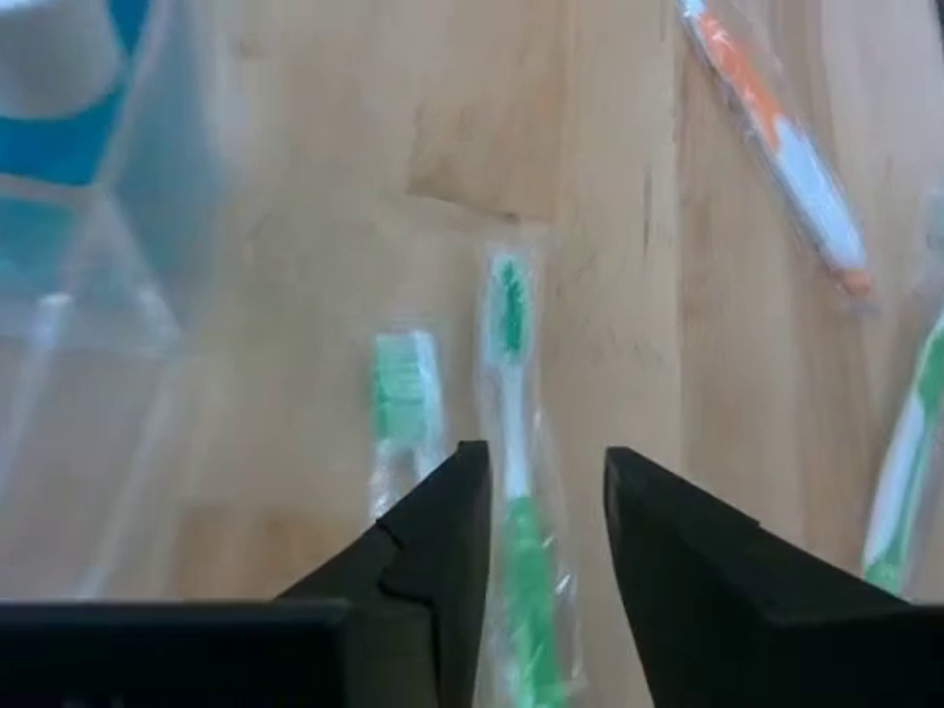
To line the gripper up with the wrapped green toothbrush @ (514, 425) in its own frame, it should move 0.4 centimeters to the left and 2.3 centimeters down.
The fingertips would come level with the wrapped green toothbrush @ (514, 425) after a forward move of 6.6 centimeters.
